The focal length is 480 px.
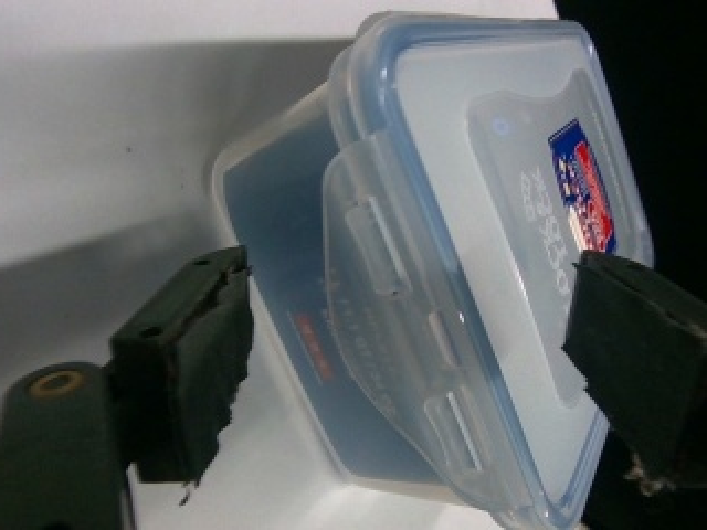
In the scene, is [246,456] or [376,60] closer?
[376,60]

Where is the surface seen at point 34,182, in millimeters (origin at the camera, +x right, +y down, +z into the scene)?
(-68, -18, 103)

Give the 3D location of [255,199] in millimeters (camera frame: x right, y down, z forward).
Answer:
(-25, -17, 123)

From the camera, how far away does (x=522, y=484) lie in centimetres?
10.7

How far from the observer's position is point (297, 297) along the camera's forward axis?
4.85 inches

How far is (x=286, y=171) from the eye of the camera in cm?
10.8

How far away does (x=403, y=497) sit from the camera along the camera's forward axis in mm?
169

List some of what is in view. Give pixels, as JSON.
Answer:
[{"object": "red-and-blue label", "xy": [582, 188]}]

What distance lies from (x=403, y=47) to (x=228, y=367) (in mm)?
67

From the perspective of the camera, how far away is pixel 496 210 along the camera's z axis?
0.117 metres

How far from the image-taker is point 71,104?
0.112m

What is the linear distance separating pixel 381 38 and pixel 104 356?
88 mm

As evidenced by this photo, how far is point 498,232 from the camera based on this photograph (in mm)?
115

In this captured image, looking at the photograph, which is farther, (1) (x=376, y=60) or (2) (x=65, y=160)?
(2) (x=65, y=160)

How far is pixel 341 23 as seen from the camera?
0.638 ft

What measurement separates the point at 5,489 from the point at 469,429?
8.6 cm

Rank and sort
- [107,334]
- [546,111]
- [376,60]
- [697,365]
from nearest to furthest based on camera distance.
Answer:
[697,365]
[376,60]
[107,334]
[546,111]

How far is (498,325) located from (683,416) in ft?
0.136
